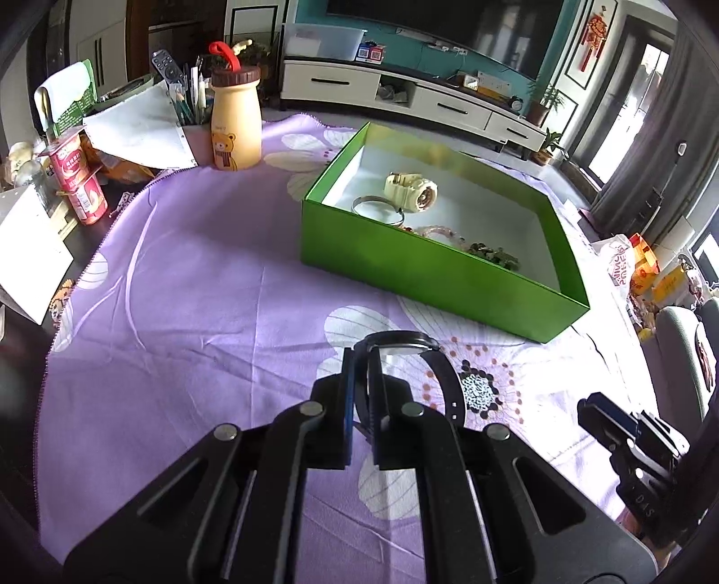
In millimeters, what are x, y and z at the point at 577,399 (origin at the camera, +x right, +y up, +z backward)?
(241, -127, -215)

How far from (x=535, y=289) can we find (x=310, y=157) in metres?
0.341

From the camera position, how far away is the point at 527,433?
7.45 inches

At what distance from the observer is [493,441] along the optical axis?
62 mm

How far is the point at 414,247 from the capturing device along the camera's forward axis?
20.3 centimetres

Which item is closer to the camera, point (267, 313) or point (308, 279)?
point (267, 313)

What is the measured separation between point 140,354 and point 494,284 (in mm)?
296

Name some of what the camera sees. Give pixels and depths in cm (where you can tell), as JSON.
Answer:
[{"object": "metal bangle", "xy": [375, 207]}, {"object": "black watch", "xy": [442, 381], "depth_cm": 14.0}]

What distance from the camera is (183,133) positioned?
0.273 meters

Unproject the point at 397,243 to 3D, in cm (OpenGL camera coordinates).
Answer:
(2.8, 3.1, -20.5)

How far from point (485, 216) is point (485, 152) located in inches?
71.78

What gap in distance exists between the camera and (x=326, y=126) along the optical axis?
0.451 m

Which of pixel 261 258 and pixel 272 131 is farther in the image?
pixel 272 131

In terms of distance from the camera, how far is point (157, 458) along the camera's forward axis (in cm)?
12.7

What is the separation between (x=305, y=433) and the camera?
0.230 ft

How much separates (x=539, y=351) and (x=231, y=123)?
1.464 feet

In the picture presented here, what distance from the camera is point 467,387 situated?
211mm

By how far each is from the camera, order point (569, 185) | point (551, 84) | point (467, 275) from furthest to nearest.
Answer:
point (569, 185) > point (551, 84) > point (467, 275)
